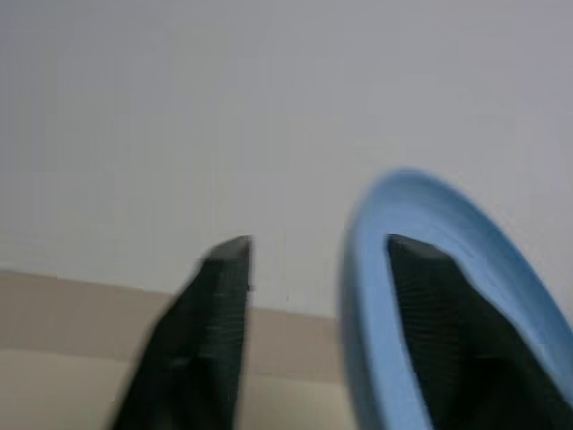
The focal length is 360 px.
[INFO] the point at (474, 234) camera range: 0.25 meters
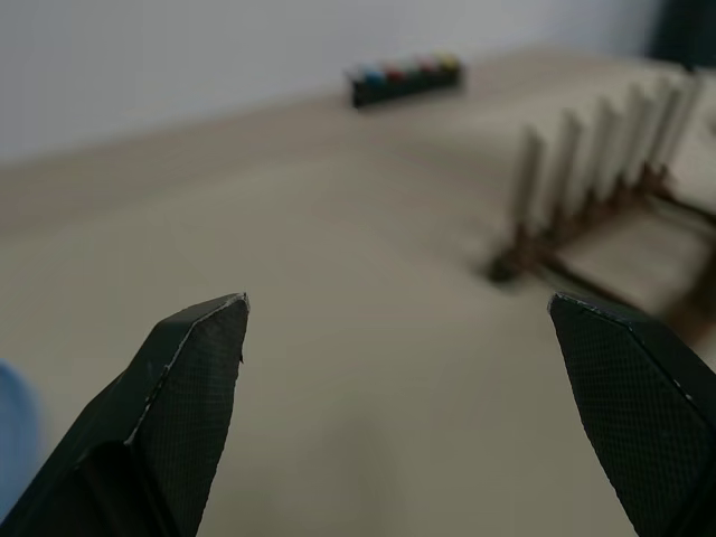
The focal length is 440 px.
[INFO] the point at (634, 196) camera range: 0.35 meters
